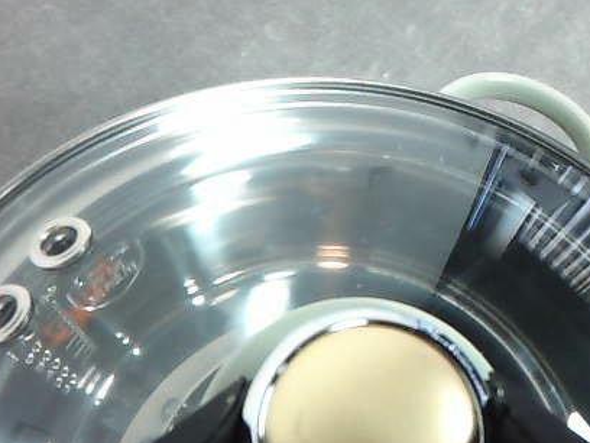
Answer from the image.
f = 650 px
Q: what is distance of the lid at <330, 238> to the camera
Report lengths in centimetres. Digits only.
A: 22.7
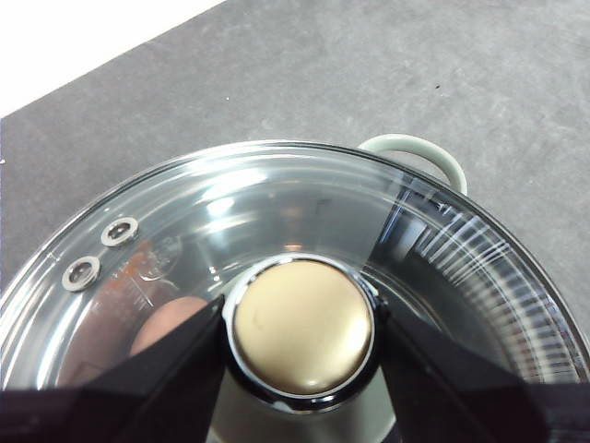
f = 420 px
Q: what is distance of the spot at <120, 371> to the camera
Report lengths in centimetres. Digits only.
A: 8.5
